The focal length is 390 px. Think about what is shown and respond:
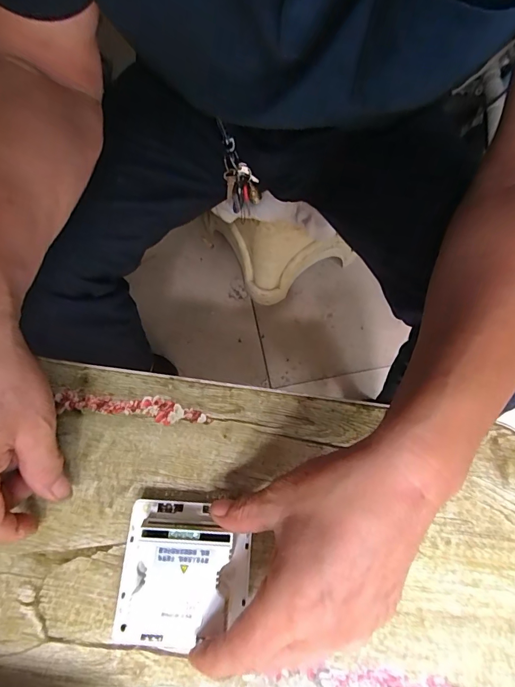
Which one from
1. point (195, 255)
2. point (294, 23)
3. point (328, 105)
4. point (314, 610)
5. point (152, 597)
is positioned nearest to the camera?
point (314, 610)

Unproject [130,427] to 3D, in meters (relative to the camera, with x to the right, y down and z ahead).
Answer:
(-0.102, 0.068, 0.315)

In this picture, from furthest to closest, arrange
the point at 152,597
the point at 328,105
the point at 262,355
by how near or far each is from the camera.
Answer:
the point at 262,355
the point at 328,105
the point at 152,597

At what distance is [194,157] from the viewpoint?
460 millimetres

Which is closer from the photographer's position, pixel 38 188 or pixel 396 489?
pixel 396 489

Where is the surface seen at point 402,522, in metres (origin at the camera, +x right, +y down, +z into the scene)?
(0.071, 0.088, 0.191)

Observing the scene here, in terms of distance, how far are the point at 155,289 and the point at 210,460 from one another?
650mm

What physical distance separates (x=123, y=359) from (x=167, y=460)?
0.943ft

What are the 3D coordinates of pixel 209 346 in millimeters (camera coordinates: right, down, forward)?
(-103, 6, 849)

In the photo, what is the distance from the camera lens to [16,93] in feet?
0.951

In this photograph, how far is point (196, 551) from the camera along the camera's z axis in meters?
0.250

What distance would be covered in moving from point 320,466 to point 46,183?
0.275 meters

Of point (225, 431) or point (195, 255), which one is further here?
point (195, 255)

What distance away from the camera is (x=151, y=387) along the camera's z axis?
0.326 metres

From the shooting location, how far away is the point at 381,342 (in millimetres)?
850

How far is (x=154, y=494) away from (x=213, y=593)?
8.6cm

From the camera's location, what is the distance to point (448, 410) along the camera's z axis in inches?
7.98

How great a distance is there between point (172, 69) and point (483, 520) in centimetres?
44.4

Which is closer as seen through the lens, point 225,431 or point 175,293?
point 225,431

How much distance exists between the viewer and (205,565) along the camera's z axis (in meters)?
0.248

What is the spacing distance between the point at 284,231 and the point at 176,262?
0.308 m

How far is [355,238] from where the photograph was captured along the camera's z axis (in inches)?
20.97

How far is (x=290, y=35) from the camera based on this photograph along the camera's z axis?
271mm
